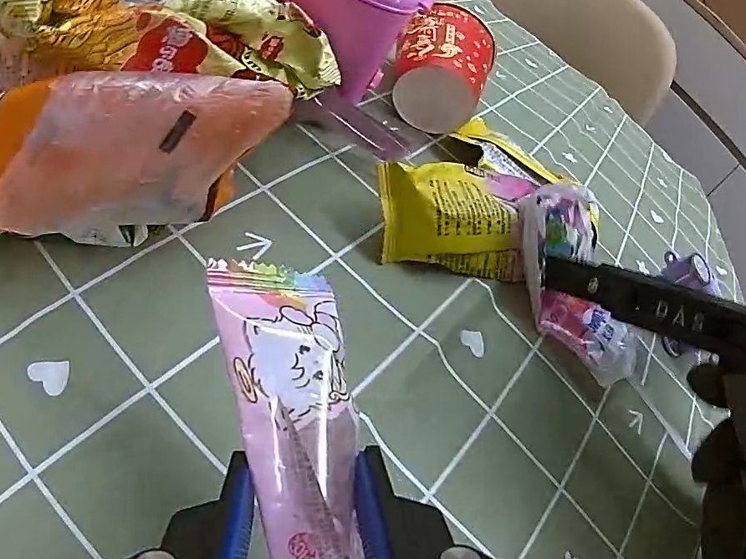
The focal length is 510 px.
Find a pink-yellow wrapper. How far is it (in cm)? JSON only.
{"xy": [280, 333], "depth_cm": 11.4}
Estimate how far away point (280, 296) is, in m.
0.119
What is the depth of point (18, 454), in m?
0.141
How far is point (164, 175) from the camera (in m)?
0.157
